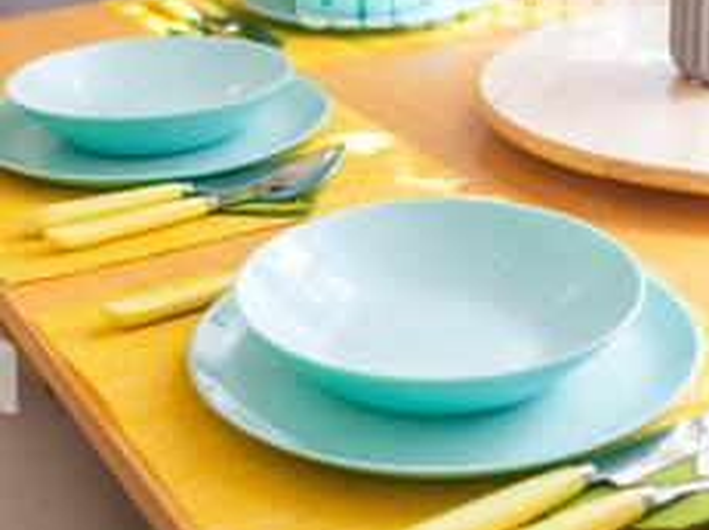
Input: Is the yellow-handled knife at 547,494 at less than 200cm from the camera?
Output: Yep.
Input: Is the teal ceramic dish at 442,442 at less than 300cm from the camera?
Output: Yep.
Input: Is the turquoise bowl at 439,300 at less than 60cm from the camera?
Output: Nope.
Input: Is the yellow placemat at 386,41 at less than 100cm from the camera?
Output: Nope.
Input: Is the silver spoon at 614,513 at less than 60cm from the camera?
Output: Nope.
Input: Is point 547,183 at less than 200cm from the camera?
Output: Yep.
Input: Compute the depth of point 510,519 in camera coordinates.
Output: Roughly 111cm.
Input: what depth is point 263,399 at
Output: Roughly 122cm.
